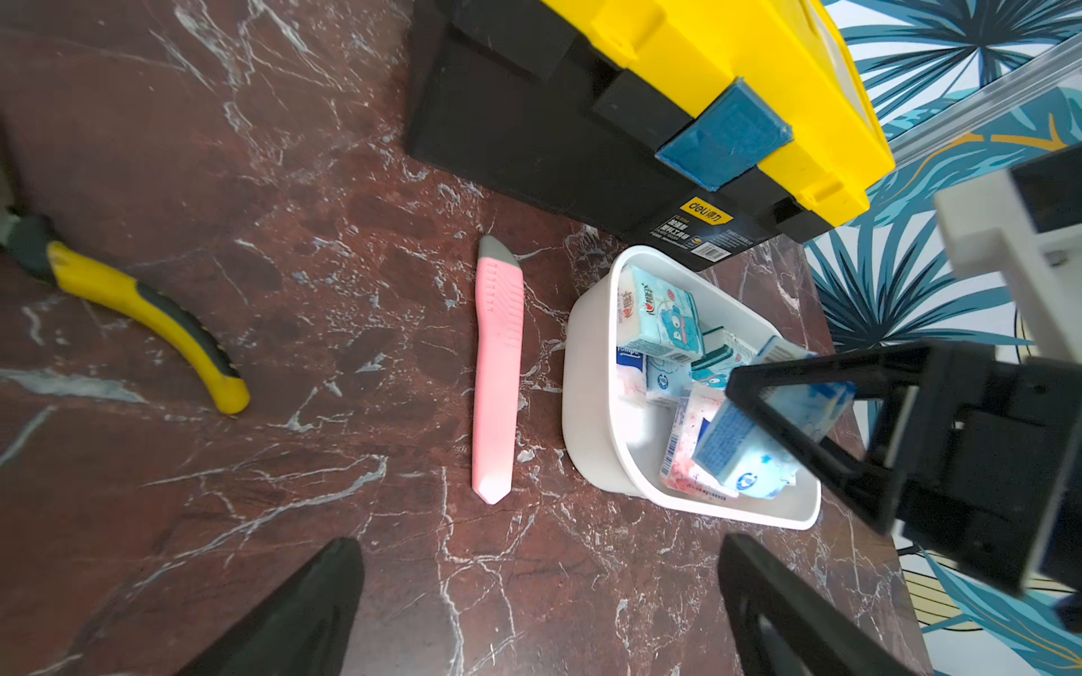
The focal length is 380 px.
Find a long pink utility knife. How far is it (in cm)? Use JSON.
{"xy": [494, 374], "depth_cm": 23.3}
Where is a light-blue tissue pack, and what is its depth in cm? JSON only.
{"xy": [756, 450], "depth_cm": 21.3}
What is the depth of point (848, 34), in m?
0.464
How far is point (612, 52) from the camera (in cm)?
17.6
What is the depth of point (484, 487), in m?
0.214
